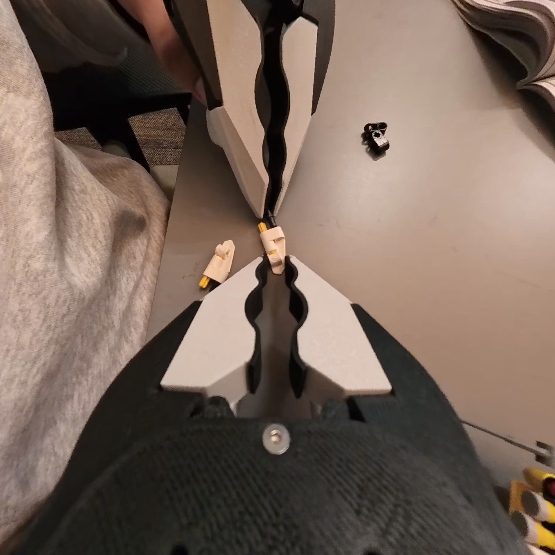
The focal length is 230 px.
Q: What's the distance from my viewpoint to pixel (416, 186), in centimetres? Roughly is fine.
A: Looks like 16 cm.
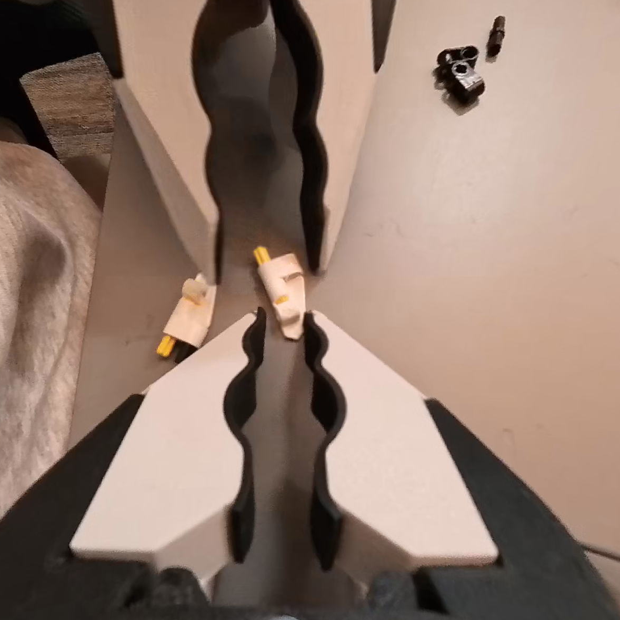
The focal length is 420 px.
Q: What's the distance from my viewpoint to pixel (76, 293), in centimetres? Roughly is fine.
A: Looks like 18 cm.
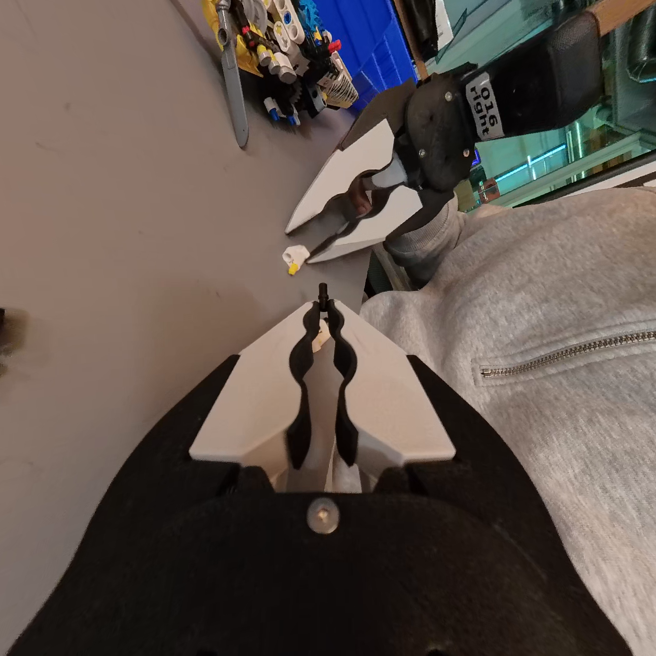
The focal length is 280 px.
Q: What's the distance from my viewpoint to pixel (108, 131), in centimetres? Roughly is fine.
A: Looks like 11 cm.
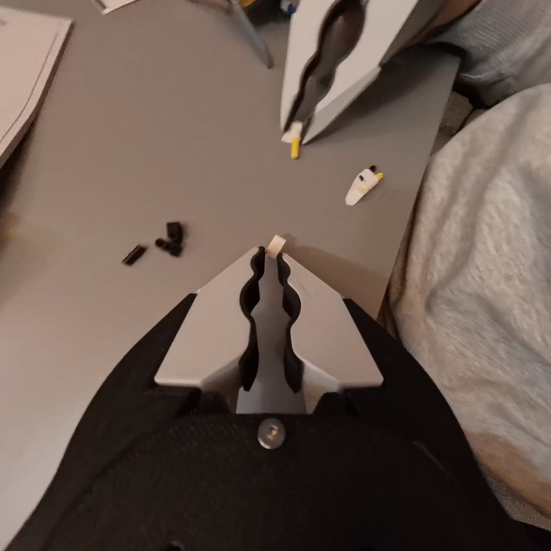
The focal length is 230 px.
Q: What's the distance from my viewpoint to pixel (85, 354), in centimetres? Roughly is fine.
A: Looks like 14 cm.
